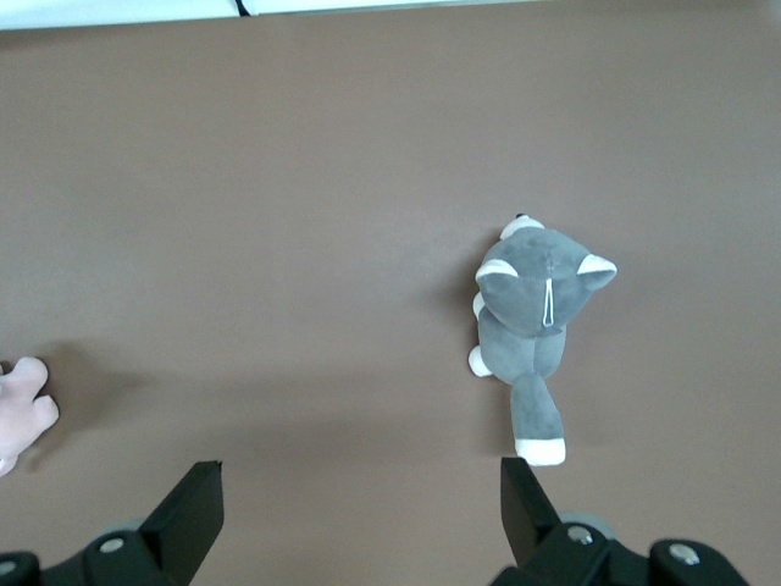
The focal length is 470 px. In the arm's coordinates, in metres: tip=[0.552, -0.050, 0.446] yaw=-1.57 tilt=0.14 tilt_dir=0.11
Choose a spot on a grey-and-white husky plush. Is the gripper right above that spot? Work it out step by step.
Grey-and-white husky plush: pixel (531, 310)
Spot straight below the gripper: (387, 349)
Gap right in the image ≈ 0.148 m
Gap up in the image ≈ 0.048 m
Image right, in the arm's axes = (cos(yaw), sin(yaw)) = (cos(-1.57), sin(-1.57)) = (0.001, -1.000)
Image up, in the arm's axes = (-sin(yaw), cos(yaw)) = (1.000, 0.001)
Move = gap right · image right + gap up · image up = 0.148 · (0.001, -1.000) + 0.048 · (1.000, 0.001) = (0.048, -0.148) m
New position = tip + move = (0.552, -0.050) + (0.048, -0.148) = (0.600, -0.198) m
Length of the move = √(0.048² + (-0.148)²) = 0.156 m
Lined up (within 0.02 m)? 0.156 ≥ 0.02, so no
